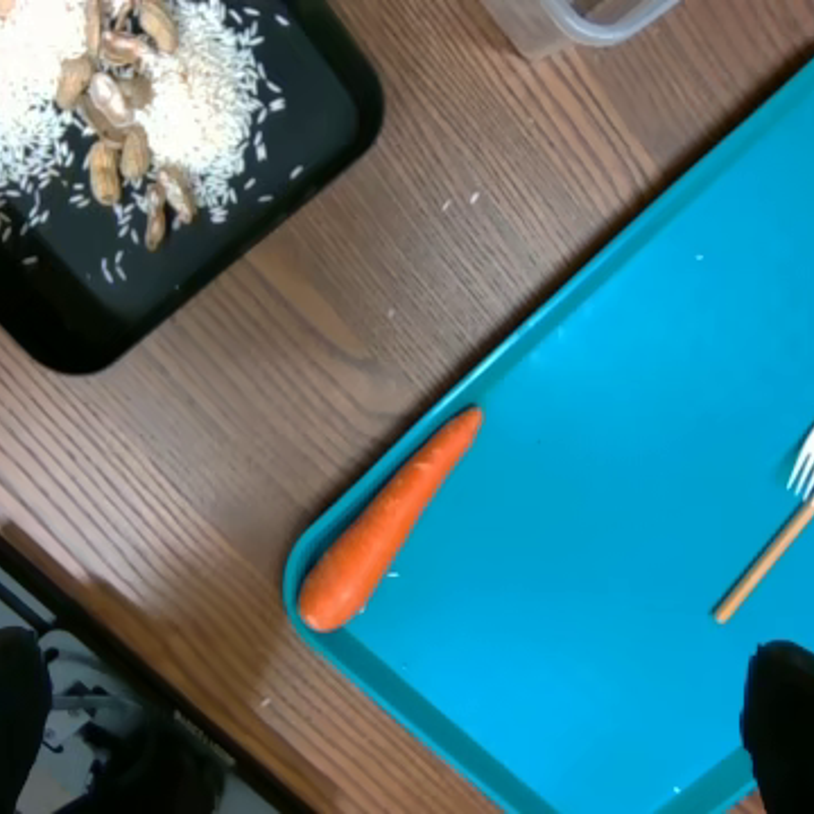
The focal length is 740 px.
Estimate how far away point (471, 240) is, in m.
0.347
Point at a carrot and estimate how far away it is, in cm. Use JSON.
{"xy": [342, 579], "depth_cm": 36.0}
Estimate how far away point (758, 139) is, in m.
0.343
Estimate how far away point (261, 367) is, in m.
0.356
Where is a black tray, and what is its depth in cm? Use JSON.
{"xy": [71, 313], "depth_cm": 34.2}
